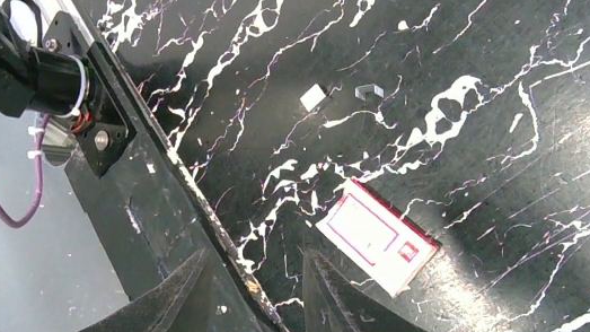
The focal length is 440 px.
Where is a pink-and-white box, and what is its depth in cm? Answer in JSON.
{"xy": [379, 252], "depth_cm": 27.0}
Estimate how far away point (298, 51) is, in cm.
32.0
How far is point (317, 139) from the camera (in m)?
0.310
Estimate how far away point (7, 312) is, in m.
0.576
